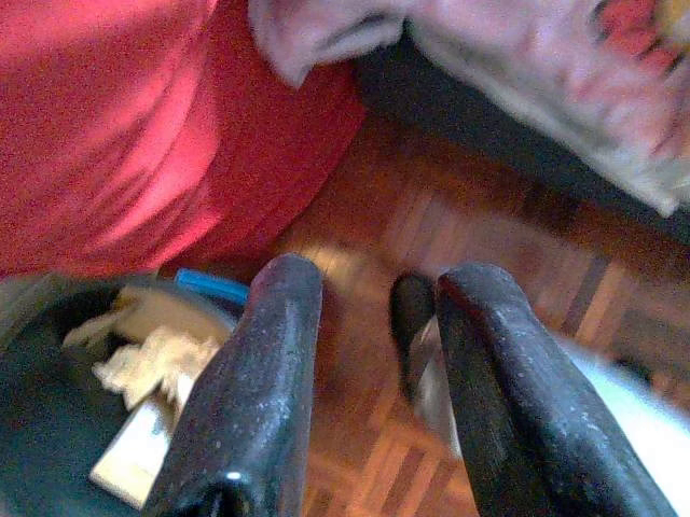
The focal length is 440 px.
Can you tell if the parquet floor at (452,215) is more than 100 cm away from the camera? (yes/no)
no
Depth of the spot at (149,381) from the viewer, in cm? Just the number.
52.0
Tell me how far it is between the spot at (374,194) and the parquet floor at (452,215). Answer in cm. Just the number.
11.9
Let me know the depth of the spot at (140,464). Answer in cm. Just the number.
46.2
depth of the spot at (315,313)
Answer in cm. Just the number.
8.5
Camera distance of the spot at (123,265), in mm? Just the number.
359
